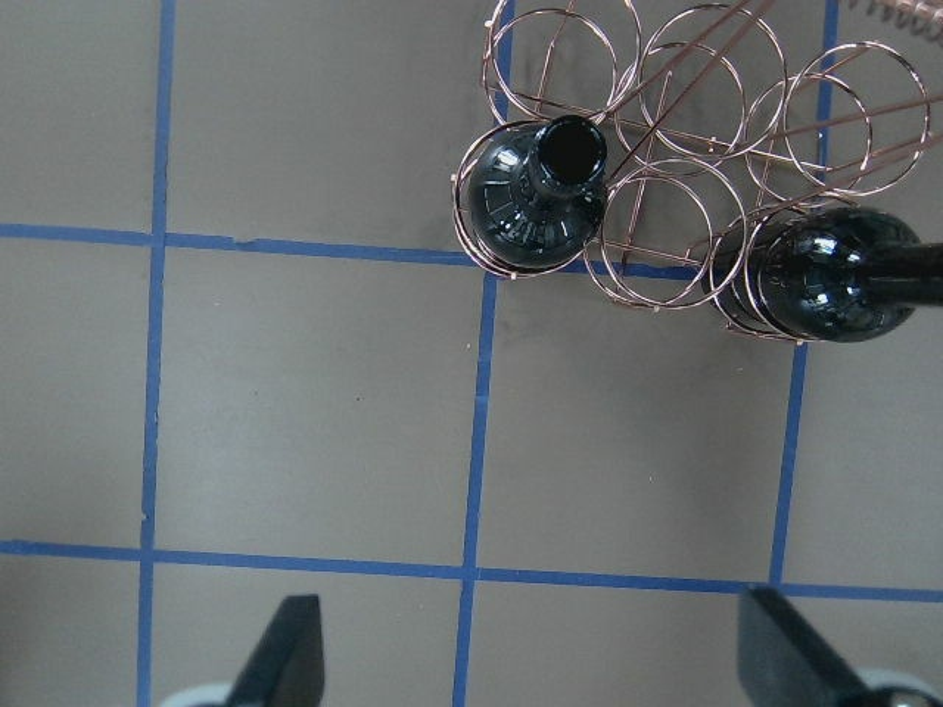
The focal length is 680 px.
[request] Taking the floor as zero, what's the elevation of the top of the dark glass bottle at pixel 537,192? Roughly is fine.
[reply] 26 centimeters
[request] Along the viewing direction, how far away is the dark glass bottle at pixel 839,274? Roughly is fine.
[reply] 34 centimeters
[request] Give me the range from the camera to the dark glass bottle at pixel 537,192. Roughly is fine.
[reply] 31 centimeters
